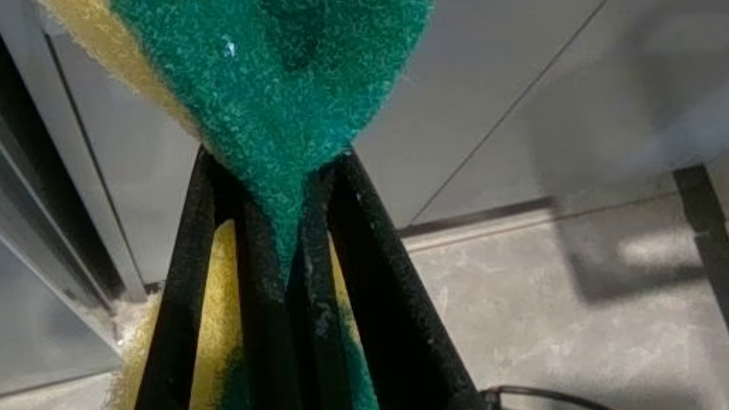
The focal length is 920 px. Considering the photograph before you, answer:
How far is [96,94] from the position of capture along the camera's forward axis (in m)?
0.455

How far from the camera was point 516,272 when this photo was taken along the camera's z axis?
1226 mm

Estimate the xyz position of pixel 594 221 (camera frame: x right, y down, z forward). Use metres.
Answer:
(0.290, 0.020, 1.267)

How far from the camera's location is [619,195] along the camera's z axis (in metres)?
1.268

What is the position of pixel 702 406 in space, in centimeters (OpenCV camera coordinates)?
(40.0, 24.2, 120.4)

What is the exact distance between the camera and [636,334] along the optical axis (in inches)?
48.08

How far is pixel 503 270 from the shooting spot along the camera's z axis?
1.223 meters

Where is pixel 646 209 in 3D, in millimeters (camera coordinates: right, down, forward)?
(360, 5, 1286)

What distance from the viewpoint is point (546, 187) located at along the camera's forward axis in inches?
42.56

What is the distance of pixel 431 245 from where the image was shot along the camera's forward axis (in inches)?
47.95

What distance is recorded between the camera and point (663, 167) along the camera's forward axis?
3.730ft

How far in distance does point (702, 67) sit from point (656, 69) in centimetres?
5.6

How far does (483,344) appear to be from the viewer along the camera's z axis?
1183 mm
